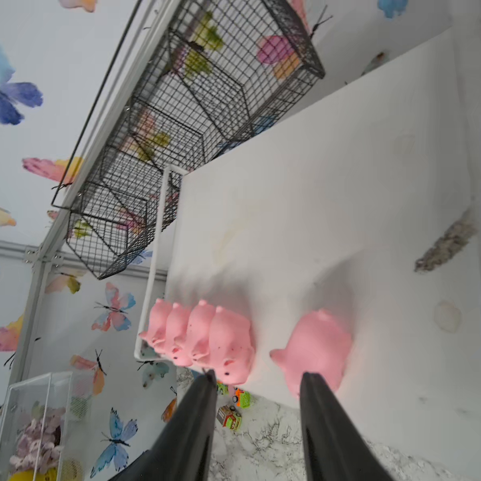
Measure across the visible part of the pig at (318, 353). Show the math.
Actual size ≈ 4.1 cm
Opposite edges: (288, 387), (342, 328)
Apparent size = sqrt((342 - 288)^2 + (387 - 328)^2) = 80 px
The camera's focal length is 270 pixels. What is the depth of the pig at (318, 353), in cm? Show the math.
Depth = focal length * actual size / apparent size = 270 * 4.1 / 80 = 13.8 cm
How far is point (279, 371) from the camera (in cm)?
17.6
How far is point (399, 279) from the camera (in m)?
0.136
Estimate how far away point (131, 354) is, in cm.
85.1
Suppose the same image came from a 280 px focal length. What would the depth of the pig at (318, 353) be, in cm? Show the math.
Depth = focal length * actual size / apparent size = 280 * 4.1 / 80 = 14.3 cm
